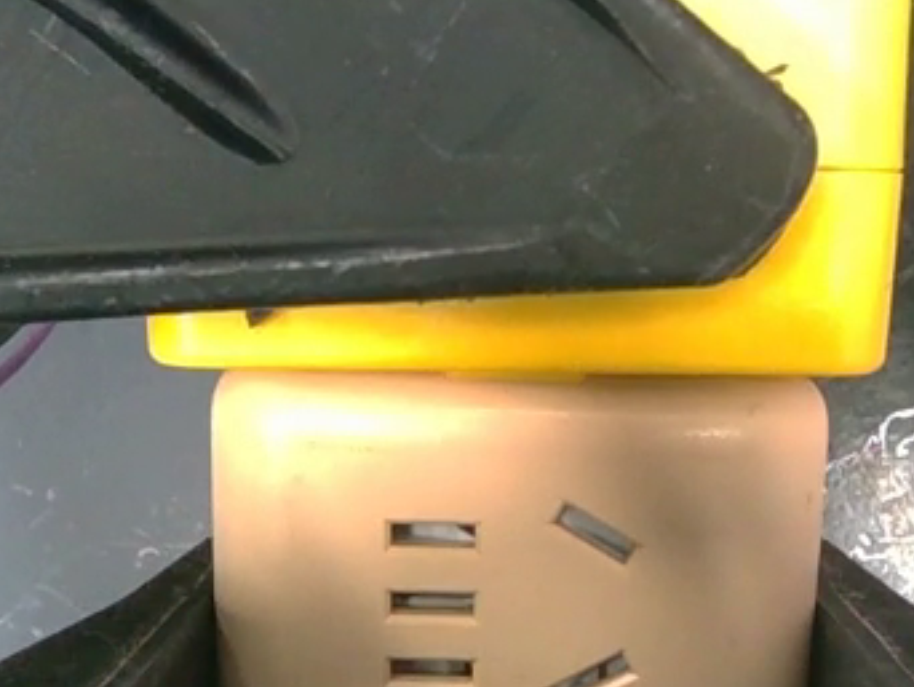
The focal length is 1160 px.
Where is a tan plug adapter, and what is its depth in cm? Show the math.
Pixel: (517, 557)
Opposite edges: (224, 658), (806, 668)
Apparent size = sqrt((806 - 224)**2 + (668 - 658)**2) = 582 px
Real size ~ 5.4 cm
Depth = focal length * real size / apparent size = 1160 * 5.4 / 582 = 10.8 cm
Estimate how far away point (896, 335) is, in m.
0.346
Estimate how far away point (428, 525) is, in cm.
10.4
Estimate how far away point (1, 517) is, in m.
0.541
